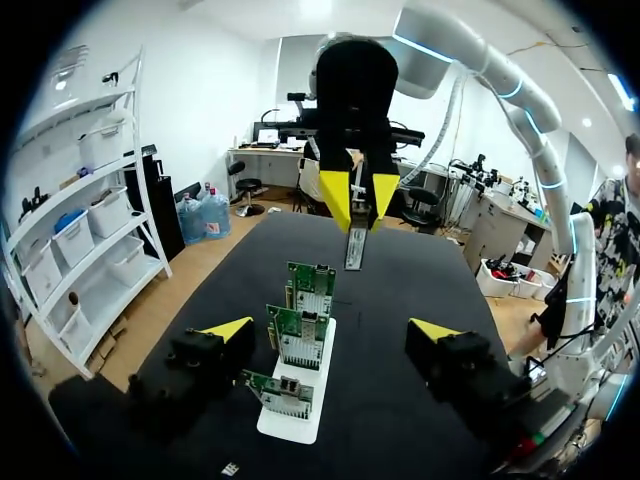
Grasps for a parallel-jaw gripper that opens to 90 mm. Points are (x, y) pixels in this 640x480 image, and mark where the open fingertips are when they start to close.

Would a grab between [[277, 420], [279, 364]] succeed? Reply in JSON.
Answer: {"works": true}

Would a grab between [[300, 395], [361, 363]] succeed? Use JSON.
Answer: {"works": false, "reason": "finger_hits_object"}

